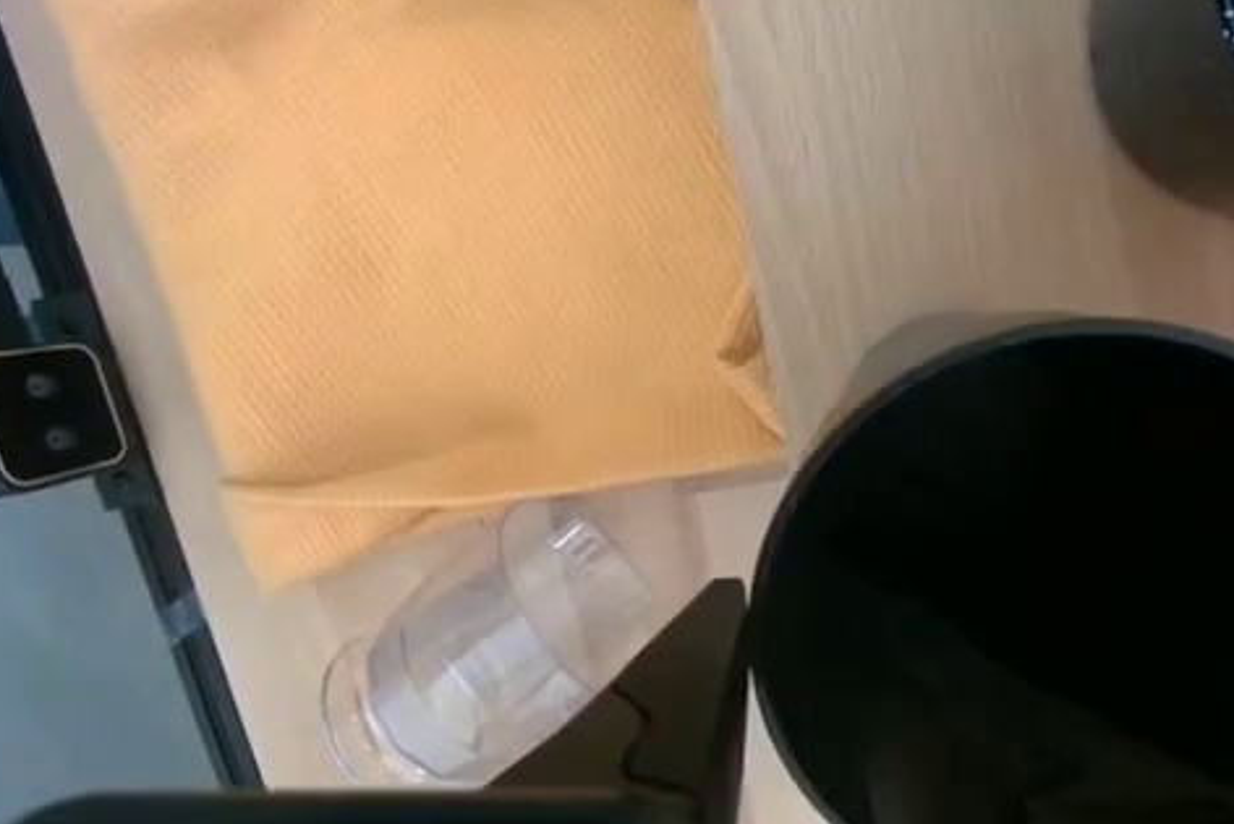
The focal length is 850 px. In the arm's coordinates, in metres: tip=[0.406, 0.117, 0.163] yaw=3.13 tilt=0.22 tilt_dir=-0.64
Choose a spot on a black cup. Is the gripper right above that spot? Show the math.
Black cup: at (1091, 589)
Going straight down, the gripper lands at: (853, 410)
Gap right in the image ~ 0.047 m
Gap up in the image ~ -0.013 m
Image right, in the arm's axes = (cos(yaw), sin(yaw)) = (cos(3.13), sin(3.13)) = (-1.000, 0.012)
Image up, in the arm's axes = (-sin(yaw), cos(yaw)) = (-0.012, -1.000)
Move = gap right * image right + gap up * image up = 0.047 * (-1.000, 0.012) + (-0.013) * (-0.012, -1.000) = (-0.047, 0.014) m
Target = tip + move = (0.406, 0.117) + (-0.047, 0.014) = (0.359, 0.131) m
Distance to move = sqrt((-0.047)**2 + 0.014**2) = 0.049 m
Lined up (within 0.02 m)? 0.049 >= 0.02, so no
